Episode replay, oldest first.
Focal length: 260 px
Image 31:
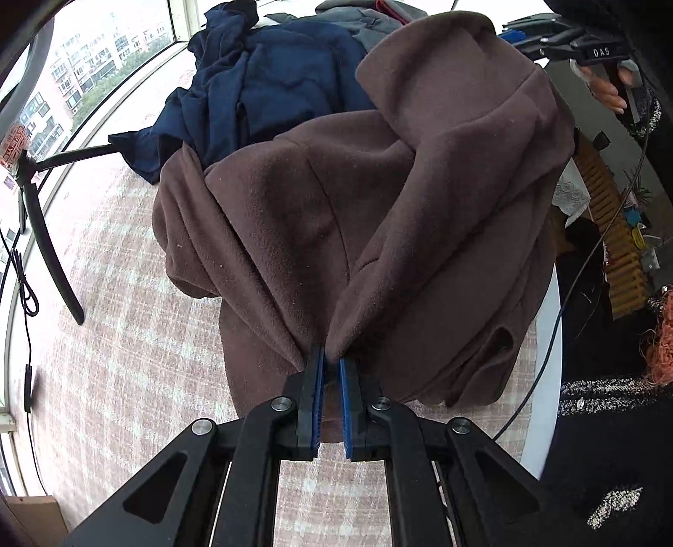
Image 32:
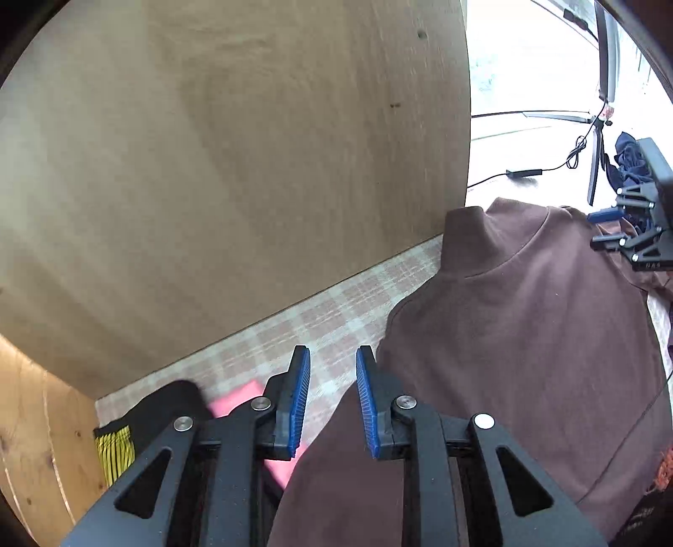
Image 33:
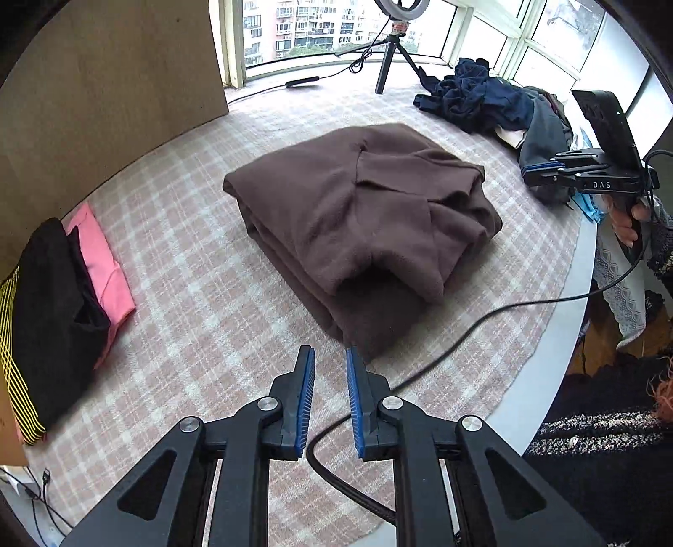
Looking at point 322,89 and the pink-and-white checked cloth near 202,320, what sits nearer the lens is the pink-and-white checked cloth near 202,320.
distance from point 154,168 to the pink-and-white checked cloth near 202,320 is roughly 10.4 inches
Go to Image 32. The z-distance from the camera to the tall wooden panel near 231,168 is 7.1 inches.
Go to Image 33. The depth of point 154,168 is 11.2 inches.
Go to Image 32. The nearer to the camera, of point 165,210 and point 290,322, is point 165,210.
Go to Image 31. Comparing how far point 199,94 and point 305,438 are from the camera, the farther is point 199,94.
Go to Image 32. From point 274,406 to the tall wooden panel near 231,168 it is 6.9 inches.
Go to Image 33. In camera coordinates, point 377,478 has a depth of 6.5 inches.
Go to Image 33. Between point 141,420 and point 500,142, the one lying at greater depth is point 500,142.
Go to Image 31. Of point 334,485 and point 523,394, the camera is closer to point 334,485.
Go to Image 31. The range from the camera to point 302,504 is 6.9 inches.
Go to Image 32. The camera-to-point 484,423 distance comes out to 2.6 inches.
